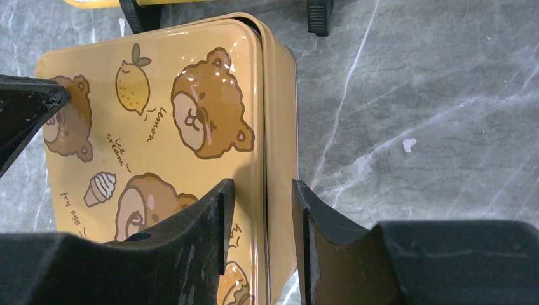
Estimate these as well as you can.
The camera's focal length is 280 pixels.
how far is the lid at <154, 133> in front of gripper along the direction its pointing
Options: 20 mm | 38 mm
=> 38 mm
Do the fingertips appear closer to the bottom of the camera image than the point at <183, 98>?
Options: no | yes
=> yes
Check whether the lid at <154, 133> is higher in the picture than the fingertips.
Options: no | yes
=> yes
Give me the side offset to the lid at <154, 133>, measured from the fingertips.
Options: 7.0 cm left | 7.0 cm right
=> 7.0 cm left
